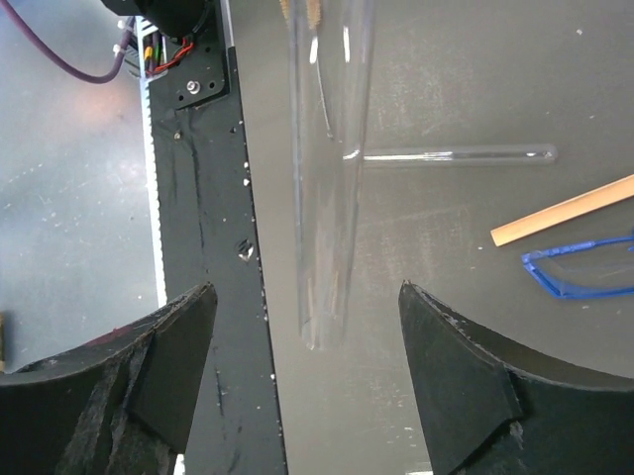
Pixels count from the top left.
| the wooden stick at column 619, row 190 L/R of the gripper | right |
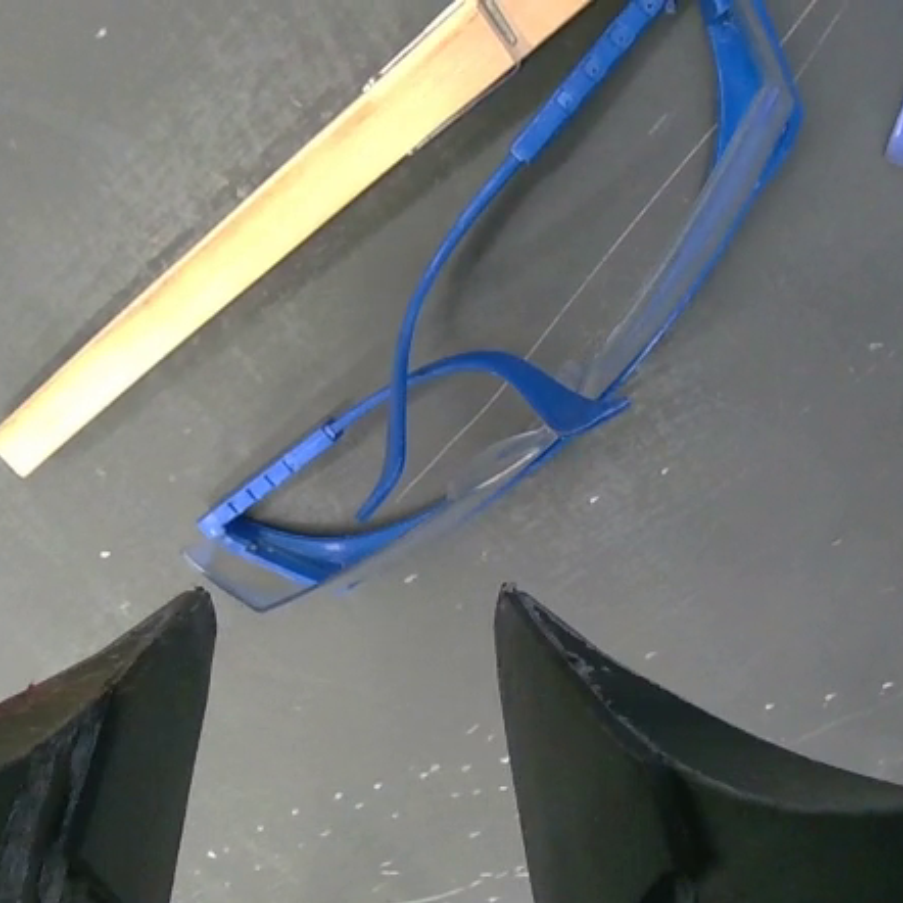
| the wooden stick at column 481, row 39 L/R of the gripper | right |
